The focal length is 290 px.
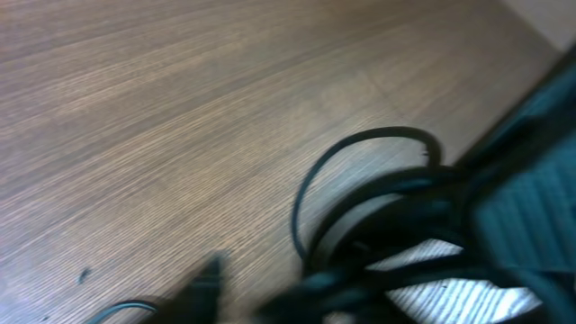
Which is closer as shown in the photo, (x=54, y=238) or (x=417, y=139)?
(x=54, y=238)

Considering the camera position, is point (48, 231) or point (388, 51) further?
point (388, 51)

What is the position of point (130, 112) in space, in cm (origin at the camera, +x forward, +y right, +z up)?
(30.0, -16.3, 5.2)

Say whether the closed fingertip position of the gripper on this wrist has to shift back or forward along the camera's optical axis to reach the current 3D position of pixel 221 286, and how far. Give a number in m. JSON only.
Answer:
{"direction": "forward", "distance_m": 0.159}

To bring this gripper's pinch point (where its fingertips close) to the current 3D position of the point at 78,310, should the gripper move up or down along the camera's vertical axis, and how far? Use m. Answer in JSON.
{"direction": "down", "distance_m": 0.080}

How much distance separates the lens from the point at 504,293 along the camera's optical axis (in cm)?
32.6

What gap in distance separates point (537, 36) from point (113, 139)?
803mm

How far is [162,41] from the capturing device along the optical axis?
0.347 metres

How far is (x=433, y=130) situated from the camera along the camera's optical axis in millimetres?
406

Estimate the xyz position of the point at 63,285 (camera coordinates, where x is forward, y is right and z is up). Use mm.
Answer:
(226, -176, -96)

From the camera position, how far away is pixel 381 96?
406 millimetres

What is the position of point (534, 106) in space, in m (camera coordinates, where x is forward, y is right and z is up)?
(0.060, 0.051, 0.012)

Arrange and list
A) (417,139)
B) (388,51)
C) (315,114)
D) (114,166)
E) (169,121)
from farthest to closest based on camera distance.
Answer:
(388,51) > (417,139) > (315,114) > (169,121) > (114,166)

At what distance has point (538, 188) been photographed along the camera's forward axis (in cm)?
4.9

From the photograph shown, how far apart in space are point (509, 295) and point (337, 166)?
244 millimetres

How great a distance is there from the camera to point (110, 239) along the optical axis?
247 mm

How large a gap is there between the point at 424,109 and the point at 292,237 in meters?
0.276

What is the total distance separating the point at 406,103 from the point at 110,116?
37.1 cm

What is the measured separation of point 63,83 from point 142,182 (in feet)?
0.448

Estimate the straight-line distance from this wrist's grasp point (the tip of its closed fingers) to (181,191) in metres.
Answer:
0.211

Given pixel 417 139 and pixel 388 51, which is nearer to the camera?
pixel 417 139

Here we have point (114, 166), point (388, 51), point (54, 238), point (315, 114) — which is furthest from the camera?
point (388, 51)

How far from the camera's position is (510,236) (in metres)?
0.053

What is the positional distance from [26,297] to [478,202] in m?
0.299

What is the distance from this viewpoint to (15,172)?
25.0cm

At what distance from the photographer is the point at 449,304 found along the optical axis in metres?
0.304

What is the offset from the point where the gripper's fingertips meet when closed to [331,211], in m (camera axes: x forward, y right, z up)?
(0.214, 0.046, -0.018)
